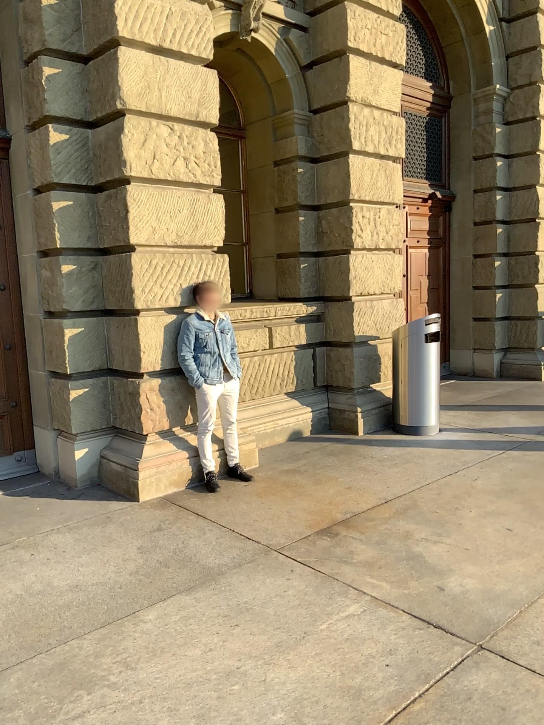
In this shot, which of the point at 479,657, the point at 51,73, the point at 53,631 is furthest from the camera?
the point at 51,73

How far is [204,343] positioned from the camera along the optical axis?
4906 mm

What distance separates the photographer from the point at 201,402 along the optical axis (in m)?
4.94

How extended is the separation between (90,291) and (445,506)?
128 inches

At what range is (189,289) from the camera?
4.91 meters

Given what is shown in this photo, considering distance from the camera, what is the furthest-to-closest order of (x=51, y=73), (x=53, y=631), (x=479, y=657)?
(x=51, y=73) > (x=53, y=631) > (x=479, y=657)

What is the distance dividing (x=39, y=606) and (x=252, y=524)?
1.50m

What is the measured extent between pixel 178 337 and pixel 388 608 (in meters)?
2.74

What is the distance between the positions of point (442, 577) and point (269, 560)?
1001 mm

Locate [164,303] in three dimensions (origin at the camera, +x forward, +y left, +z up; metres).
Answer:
(4.90, 0.87, 0.42)

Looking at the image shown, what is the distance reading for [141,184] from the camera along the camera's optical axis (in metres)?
4.75

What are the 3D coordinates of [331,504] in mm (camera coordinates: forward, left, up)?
(4531, -458, -1129)

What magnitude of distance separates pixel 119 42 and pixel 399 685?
4.65 metres

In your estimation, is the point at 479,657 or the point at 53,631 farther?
the point at 53,631

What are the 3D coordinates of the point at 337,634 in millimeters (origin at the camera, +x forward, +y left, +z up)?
(2836, -313, -1322)

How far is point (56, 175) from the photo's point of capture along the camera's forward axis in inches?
189

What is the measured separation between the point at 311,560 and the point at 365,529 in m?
0.60

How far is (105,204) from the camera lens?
486 cm

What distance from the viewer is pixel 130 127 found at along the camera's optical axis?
185 inches

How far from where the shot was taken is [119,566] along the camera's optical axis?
359cm

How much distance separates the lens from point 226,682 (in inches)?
100

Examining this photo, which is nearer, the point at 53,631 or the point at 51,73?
the point at 53,631
